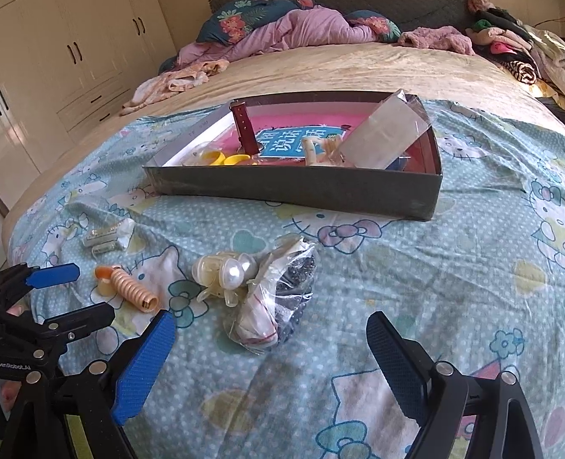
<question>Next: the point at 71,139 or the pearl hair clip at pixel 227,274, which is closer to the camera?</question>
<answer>the pearl hair clip at pixel 227,274</answer>
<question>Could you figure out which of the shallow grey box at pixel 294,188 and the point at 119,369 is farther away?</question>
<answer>the shallow grey box at pixel 294,188</answer>
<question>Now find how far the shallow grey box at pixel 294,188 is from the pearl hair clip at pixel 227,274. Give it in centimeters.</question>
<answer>9.5 cm</answer>
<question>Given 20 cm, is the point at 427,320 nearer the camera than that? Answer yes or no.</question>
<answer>yes</answer>
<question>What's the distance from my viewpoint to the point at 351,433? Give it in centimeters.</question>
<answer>9.9 cm</answer>
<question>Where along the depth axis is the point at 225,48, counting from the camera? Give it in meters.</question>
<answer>1.198 m</answer>
